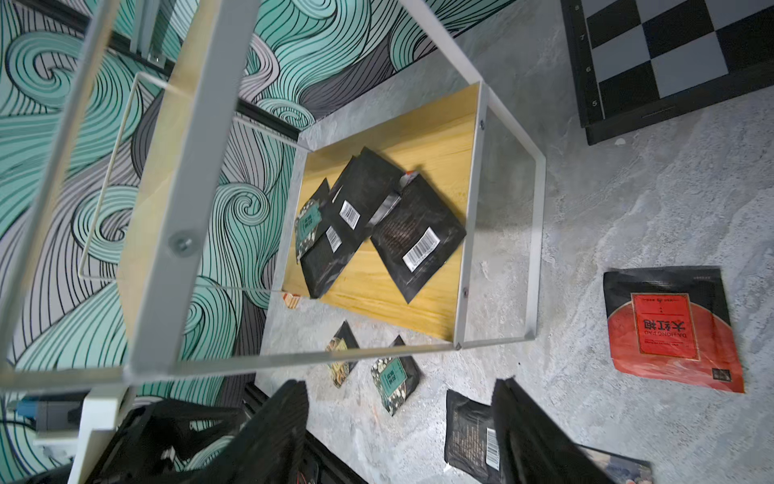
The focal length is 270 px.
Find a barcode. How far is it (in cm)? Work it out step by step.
Pixel: (420, 251)
Edge pixels: (407, 266), (435, 234)
Span in the image = √((435 − 407)² + (266 − 234)²) = 43 px
True span ≈ 3.5 cm
Depth = focal length × true span / span in the image = 270 × 3.5 / 43 = 22.0 cm
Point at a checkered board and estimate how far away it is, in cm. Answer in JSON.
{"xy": [649, 49], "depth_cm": 24.8}
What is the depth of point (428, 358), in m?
0.39
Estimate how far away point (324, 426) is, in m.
0.51
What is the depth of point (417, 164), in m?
0.25
